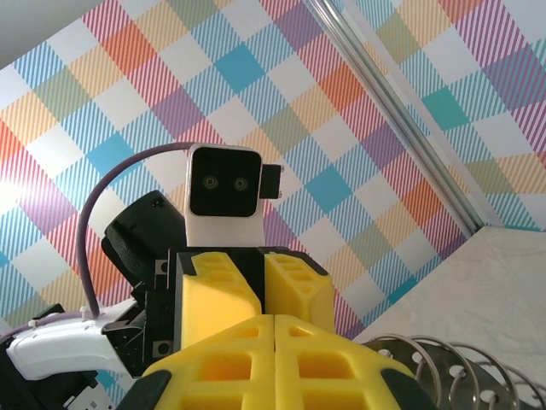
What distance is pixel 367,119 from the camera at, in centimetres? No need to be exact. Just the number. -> 82
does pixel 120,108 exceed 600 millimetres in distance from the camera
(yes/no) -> Yes.
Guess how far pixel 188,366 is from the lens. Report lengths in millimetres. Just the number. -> 65
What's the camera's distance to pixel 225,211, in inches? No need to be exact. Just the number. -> 8
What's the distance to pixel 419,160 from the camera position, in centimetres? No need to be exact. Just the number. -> 83
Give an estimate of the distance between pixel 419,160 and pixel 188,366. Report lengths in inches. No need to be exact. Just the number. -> 34
